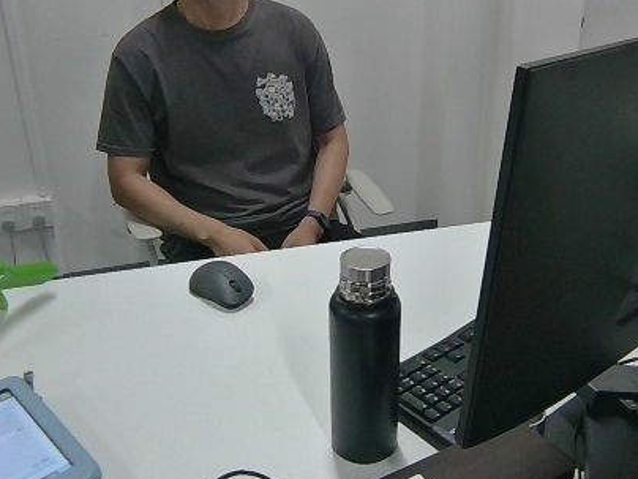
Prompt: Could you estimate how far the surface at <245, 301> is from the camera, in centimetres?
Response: 103.9 centimetres

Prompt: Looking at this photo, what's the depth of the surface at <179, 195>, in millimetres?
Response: 1576 millimetres

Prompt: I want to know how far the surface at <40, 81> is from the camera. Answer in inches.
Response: 84.3 inches

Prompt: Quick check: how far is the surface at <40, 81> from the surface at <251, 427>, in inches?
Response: 65.0 inches

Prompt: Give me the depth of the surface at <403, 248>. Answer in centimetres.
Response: 117.2 centimetres

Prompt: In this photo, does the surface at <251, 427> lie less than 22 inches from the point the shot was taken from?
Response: no

